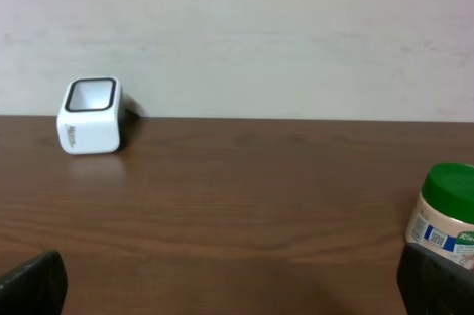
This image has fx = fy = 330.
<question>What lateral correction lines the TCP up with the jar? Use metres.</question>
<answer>Probably 0.20 m to the right.</answer>
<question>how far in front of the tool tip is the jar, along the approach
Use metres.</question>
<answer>The jar: 0.16 m.</answer>
